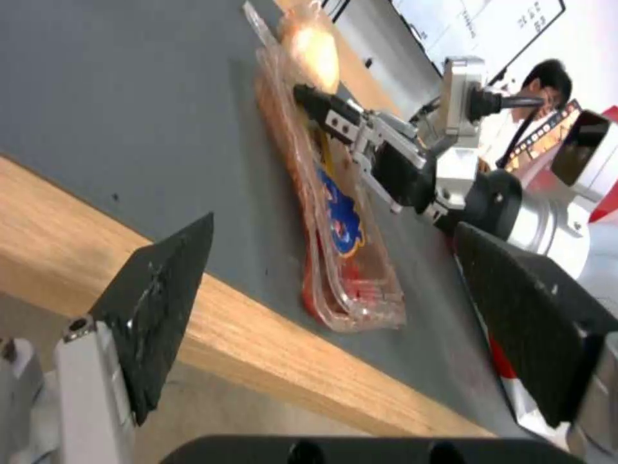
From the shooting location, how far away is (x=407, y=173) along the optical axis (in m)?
0.241

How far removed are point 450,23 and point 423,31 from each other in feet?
0.786

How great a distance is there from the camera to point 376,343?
271 mm

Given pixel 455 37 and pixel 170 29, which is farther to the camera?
pixel 455 37

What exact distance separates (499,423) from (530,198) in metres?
0.281

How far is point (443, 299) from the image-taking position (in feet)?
1.462

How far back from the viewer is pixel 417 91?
10.821 ft

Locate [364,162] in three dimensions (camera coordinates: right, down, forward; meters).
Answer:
(0.046, -0.043, 0.258)

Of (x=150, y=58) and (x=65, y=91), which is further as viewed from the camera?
(x=150, y=58)

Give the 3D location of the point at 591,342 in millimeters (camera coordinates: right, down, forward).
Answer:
(61, 18, 66)

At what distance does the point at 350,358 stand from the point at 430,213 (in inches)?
4.37

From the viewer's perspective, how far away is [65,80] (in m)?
0.159

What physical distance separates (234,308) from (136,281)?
96 mm

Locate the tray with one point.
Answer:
[340, 259]

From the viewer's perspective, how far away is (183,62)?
23.6cm

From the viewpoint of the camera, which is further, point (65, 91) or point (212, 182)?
point (212, 182)

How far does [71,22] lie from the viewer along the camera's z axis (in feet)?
0.577

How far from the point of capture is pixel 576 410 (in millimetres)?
71
